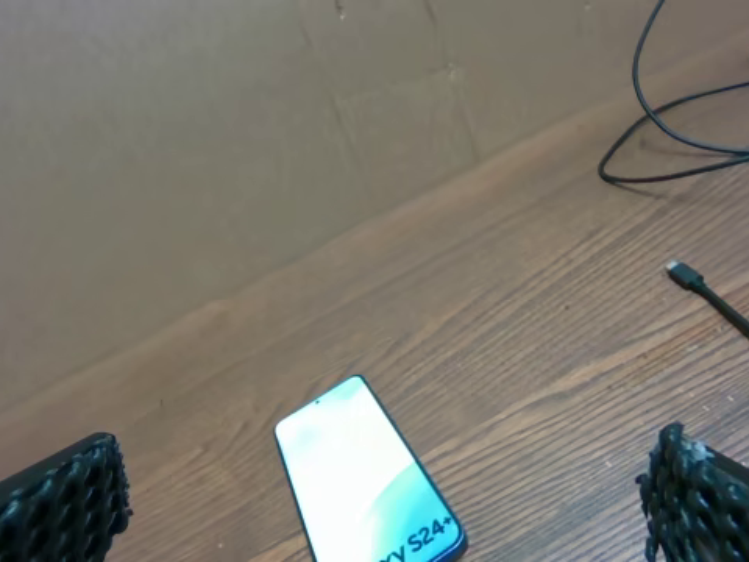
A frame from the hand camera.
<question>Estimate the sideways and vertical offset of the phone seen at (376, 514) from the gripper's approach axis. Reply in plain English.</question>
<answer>The in-plane displacement from the gripper axis to the phone seen at (376, 514) amounts to 0.003 meters to the right and 0.158 meters down.</answer>
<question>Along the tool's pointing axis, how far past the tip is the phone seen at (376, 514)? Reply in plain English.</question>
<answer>The phone seen at (376, 514) lies ahead of the gripper tips, along the gripper axis, by 0.117 meters.</answer>
